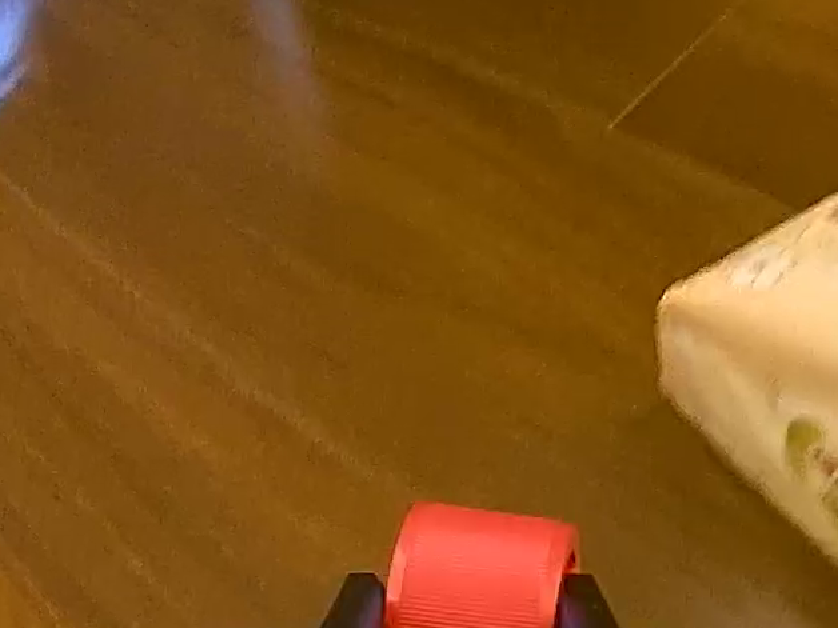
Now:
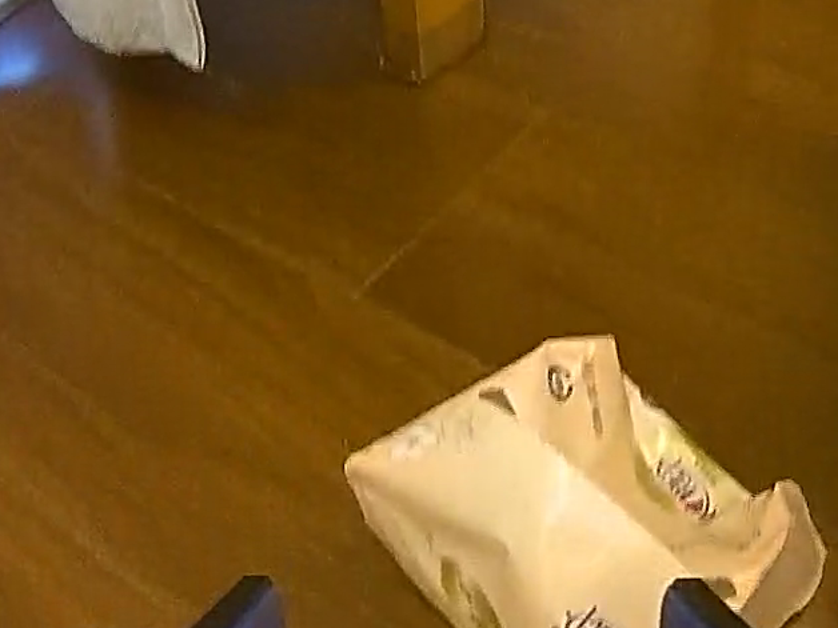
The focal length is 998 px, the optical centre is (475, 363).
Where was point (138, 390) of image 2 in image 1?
[347, 234]
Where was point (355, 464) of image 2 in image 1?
[674, 300]
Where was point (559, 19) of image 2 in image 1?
out of view
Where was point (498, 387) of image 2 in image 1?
out of view
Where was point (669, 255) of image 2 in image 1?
out of view
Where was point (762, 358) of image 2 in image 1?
out of view
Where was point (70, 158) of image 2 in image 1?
out of view
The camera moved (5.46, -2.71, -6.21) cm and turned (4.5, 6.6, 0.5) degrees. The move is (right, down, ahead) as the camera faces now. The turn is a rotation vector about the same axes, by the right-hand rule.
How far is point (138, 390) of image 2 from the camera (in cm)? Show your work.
Same point in image 1: (347, 234)
Lens distortion: too large to triangulate
Depth by eye: about 37.8 cm
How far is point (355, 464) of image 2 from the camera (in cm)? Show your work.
Same point in image 1: (674, 300)
Lens distortion: small
Without the rotation = (674, 300) rotated by (-4.5, -6.6, -0.5) degrees = (556, 378)
Shift in x = 556 - 355 = 201 px
Pixels from centre = 556 - 475 = 81 px
Depth = (focal length * move right - pixels from centre * move ahead) / shift = (998 * 5.46 - 81 * (-6.21)) / 201 = (5449.08 - (-503.01)) / 201 = 5952.09 / 201 = 29.6 cm
